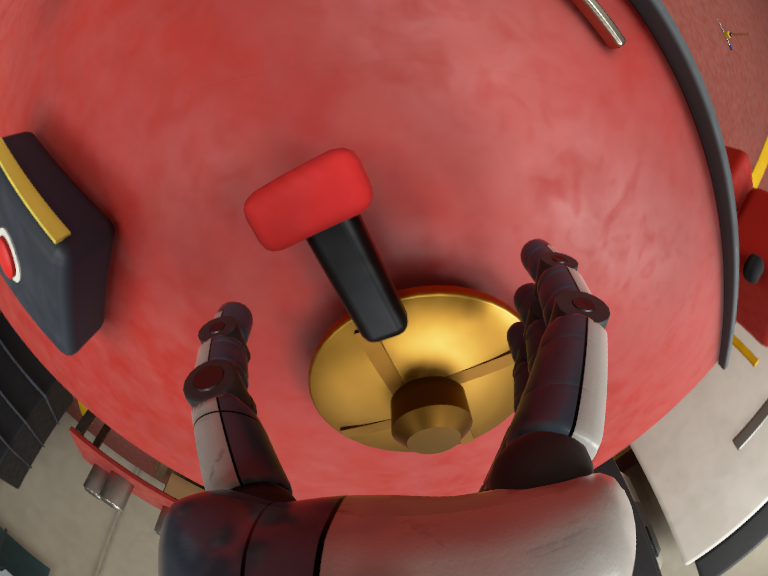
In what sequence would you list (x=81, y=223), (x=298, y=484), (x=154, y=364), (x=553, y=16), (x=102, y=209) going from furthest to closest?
(x=298, y=484)
(x=154, y=364)
(x=102, y=209)
(x=81, y=223)
(x=553, y=16)

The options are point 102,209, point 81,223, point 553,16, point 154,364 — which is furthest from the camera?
point 154,364

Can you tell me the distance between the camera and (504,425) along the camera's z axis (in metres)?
0.28

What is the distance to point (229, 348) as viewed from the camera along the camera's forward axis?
0.10 m

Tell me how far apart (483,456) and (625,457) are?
4282 millimetres

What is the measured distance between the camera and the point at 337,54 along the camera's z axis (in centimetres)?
12.2

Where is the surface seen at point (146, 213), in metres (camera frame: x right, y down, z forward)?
(-0.176, -0.055, 0.160)

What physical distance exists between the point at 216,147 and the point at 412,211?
12.9 cm

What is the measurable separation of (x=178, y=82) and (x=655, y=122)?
337 millimetres

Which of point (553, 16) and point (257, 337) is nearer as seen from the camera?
point (553, 16)

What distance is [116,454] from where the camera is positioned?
246.3cm

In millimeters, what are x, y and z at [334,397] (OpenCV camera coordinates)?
(-37, 81, 204)

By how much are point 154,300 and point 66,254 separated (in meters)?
0.09

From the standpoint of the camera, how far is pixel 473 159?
0.497 feet

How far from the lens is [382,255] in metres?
0.18

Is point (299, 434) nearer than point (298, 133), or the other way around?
point (298, 133)

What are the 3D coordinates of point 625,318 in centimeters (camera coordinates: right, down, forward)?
(23.1, 2.9, 21.0)

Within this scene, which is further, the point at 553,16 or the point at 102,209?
the point at 102,209

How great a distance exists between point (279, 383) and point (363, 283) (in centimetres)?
15.6

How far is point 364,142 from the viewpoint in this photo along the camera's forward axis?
14.7 cm

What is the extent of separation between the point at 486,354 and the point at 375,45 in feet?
0.66

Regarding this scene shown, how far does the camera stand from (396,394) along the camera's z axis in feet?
0.63

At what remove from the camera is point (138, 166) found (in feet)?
0.47
